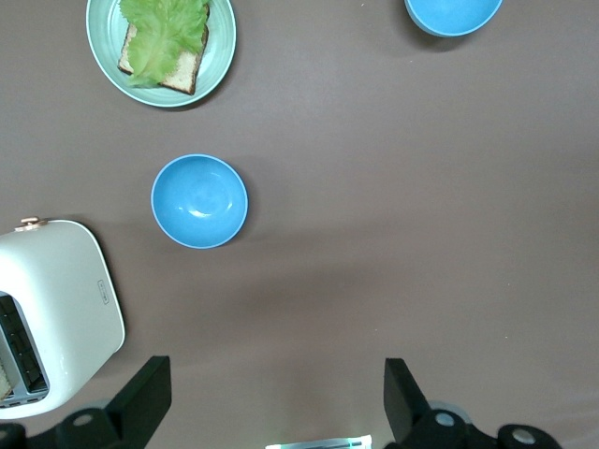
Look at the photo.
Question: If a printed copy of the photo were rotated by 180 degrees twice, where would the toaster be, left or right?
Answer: left

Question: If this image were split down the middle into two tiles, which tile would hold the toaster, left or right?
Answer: left

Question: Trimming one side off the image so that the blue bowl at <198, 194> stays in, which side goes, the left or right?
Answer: right

